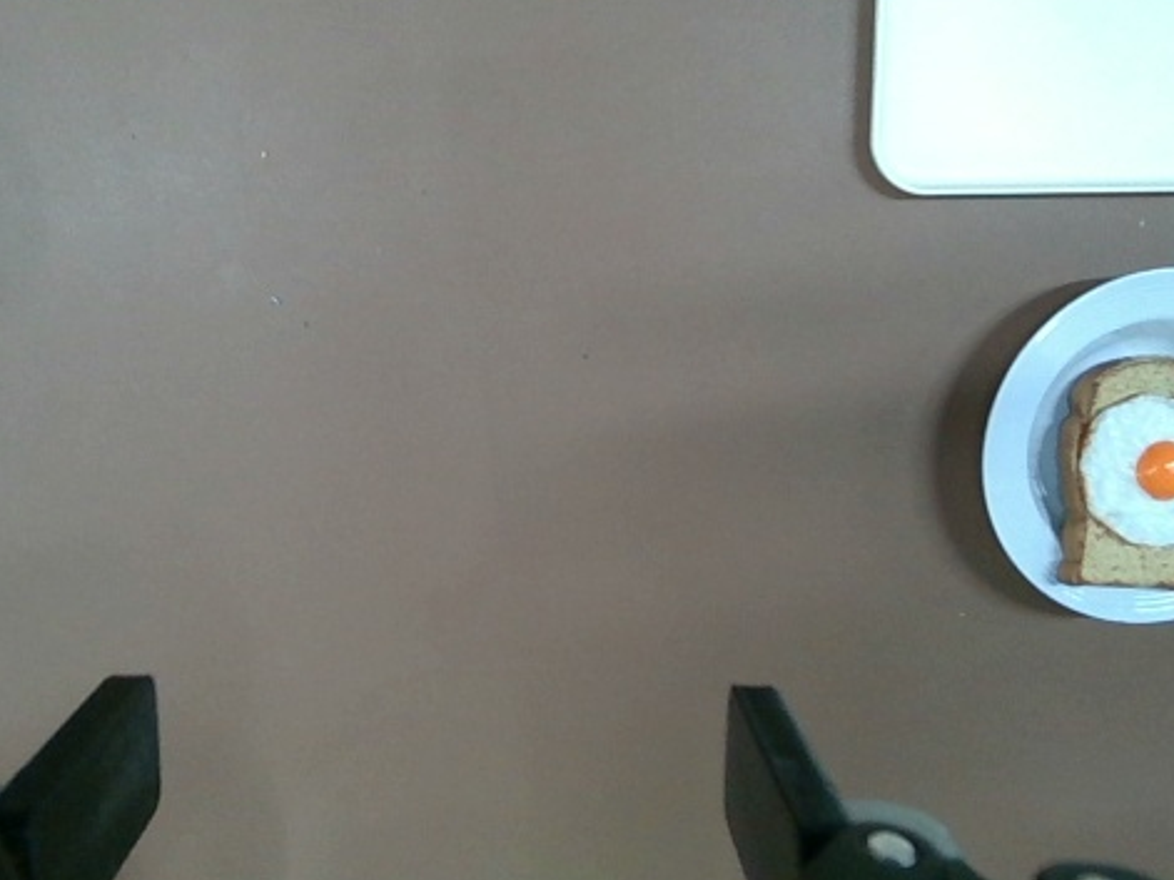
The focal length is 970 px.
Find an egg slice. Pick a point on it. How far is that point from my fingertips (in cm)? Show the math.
Where the fingertips would meet: at (445, 737), depth: about 16.4 cm
Egg slice: at (1160, 479), depth: about 56.8 cm
Ahead = object depth - fingertip depth = 56.8 - 16.4 = 40.4 cm
Right of the fingertips: about 39.8 cm
Down from the fingertips: about 0.2 cm
Distance = sqrt(ahead^2 + right^2 + down^2) = sqrt(40.4^2 + 39.8^2 + 0.2^2) = 56.7 cm
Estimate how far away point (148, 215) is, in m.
0.570
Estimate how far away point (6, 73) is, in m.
0.555
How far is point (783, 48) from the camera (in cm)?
56.9
